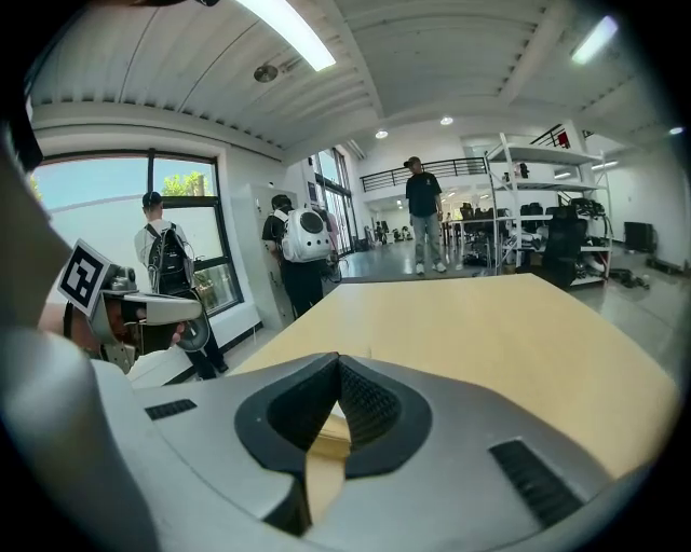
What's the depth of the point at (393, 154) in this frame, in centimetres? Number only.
460.1
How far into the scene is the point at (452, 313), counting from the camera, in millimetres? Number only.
437
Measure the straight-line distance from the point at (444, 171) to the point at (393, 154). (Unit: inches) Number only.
70.4
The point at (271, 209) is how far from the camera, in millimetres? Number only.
1812
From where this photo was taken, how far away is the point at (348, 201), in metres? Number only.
5.276
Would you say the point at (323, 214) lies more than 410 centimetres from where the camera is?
no
